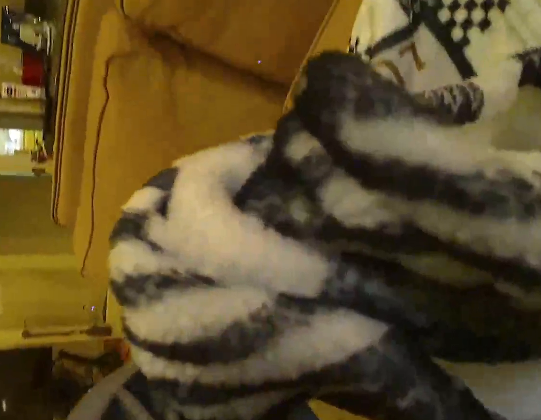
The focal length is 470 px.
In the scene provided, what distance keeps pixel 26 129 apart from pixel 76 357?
8.917ft

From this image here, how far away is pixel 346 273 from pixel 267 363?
0.079 feet

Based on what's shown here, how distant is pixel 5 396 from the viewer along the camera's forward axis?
3.936 m

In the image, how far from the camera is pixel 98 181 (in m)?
0.830

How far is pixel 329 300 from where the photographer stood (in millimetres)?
95

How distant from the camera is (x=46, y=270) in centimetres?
360.8

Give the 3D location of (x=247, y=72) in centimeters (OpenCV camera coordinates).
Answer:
(-3.0, -21.0, 71.1)

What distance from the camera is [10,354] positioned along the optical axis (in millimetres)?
3979

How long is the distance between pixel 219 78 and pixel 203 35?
77 millimetres

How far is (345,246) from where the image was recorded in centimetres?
9.7

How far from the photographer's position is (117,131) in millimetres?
737

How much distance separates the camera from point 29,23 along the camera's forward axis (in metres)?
1.905

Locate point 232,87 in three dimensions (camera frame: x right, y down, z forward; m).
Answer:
(-0.054, -0.186, 0.707)

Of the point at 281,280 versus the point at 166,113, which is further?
the point at 166,113

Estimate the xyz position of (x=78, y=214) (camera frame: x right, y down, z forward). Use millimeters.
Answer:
(-425, 7, 997)

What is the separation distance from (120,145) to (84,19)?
247mm

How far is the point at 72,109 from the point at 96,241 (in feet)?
0.932

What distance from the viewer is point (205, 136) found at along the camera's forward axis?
0.725m
